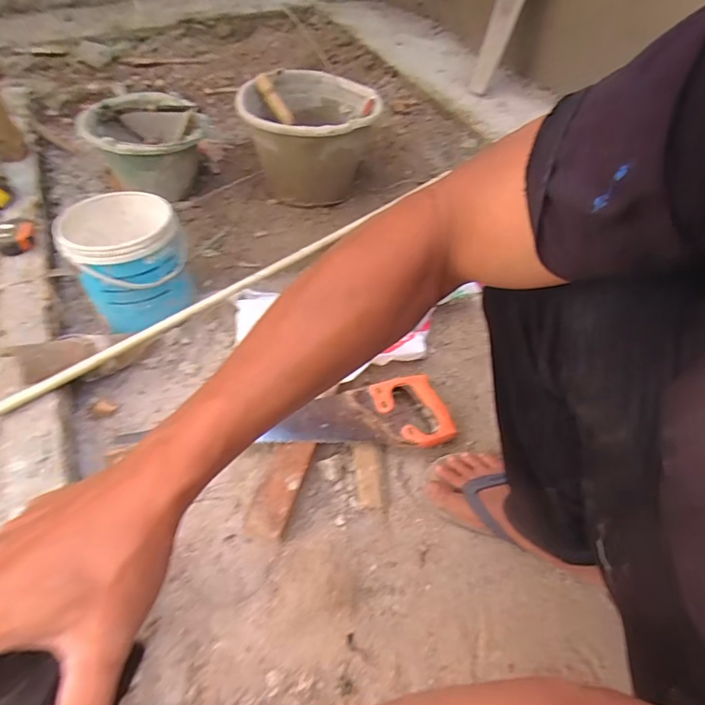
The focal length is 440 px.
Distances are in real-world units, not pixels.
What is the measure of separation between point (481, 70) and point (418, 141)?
0.847 ft

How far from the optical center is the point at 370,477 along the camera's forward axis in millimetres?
608

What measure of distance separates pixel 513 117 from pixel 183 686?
1.312m

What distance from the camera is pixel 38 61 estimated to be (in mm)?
1482

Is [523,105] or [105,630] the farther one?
[523,105]

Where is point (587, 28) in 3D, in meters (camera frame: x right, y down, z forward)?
(0.620, -0.856, 1.146)

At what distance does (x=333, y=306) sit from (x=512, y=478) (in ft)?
1.001

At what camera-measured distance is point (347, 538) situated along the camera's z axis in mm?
571

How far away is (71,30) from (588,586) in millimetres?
2254

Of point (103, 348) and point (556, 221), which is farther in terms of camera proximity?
point (103, 348)

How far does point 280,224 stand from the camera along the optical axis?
0.946m

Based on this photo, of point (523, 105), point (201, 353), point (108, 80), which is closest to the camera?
point (201, 353)

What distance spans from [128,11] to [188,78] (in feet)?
2.614

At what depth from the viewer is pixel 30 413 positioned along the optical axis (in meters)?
0.587

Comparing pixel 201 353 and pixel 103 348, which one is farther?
pixel 201 353

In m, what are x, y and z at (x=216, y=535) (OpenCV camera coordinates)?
(-0.174, 0.234, 0.564)

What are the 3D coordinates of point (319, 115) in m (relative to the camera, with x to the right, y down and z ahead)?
(-0.082, -0.593, 1.084)

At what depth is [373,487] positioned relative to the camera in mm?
601

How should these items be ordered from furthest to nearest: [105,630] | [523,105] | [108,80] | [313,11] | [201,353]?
[313,11]
[108,80]
[523,105]
[201,353]
[105,630]

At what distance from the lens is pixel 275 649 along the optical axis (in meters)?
0.500

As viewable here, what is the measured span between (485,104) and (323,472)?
3.445ft

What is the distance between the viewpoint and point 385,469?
2.050ft

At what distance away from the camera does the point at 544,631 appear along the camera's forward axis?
530 millimetres
